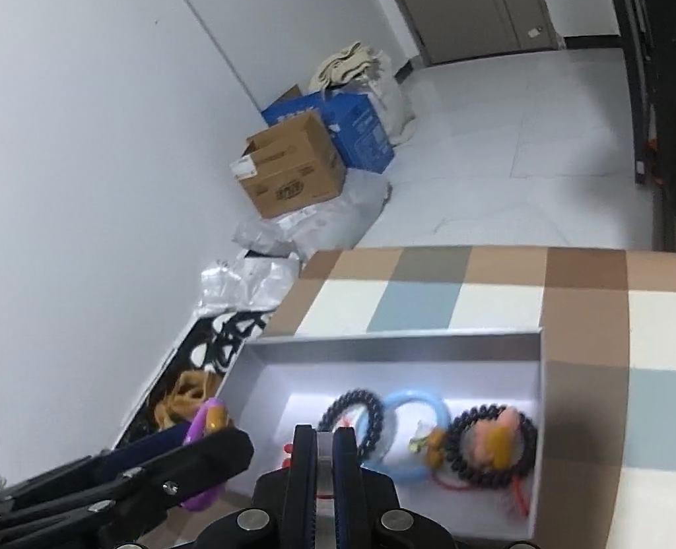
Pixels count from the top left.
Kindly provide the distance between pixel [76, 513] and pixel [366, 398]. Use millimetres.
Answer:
168
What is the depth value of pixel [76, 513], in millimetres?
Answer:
78
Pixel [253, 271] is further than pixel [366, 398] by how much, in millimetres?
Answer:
880
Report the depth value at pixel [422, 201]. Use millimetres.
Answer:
1178
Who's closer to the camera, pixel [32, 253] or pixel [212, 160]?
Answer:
pixel [32, 253]
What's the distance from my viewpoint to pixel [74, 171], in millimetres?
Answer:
816
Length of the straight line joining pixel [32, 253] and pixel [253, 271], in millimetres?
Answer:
590
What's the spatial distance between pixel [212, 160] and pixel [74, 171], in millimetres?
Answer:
435
